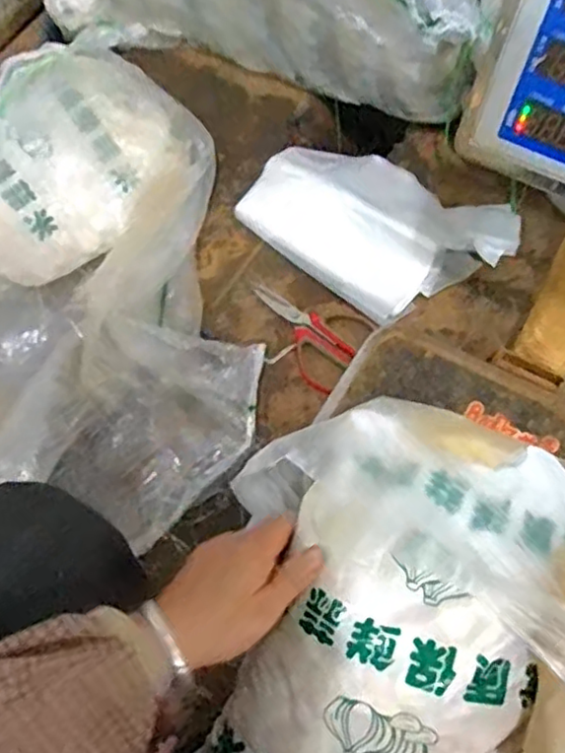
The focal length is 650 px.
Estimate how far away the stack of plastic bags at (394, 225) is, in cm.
75.9
